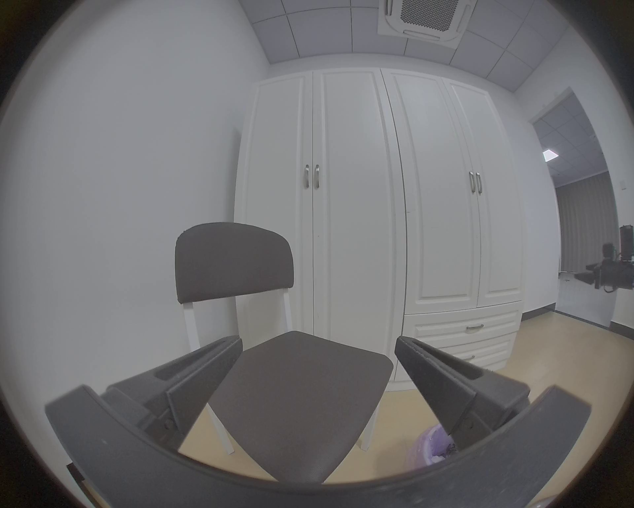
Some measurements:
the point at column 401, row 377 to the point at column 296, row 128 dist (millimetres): 1341
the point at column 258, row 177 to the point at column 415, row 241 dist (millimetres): 771
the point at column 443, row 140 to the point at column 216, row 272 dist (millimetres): 1085
